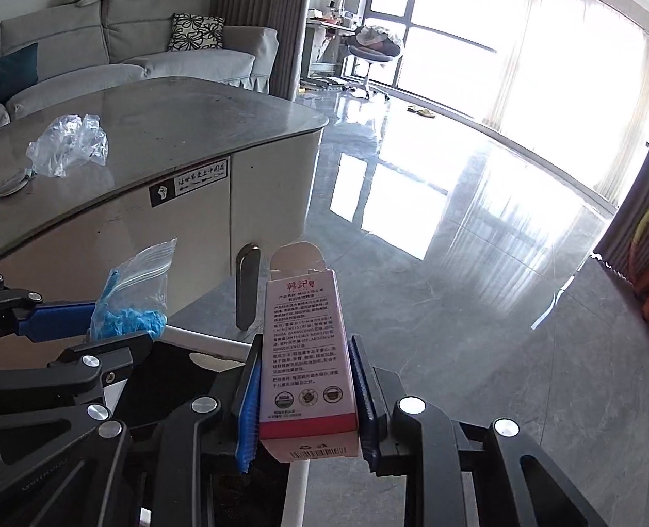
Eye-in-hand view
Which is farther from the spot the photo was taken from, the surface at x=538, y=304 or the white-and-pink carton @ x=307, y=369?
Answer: surface at x=538, y=304
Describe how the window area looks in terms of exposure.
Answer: Very bright and overexposed.
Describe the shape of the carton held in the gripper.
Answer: It is a tall rectangular box with a rounded flap open at the top.
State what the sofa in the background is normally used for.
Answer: It is normally used for sitting or lounging on.
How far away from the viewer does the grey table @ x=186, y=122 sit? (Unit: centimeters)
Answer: 42.1
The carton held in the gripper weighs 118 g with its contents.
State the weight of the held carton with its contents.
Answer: 118 g
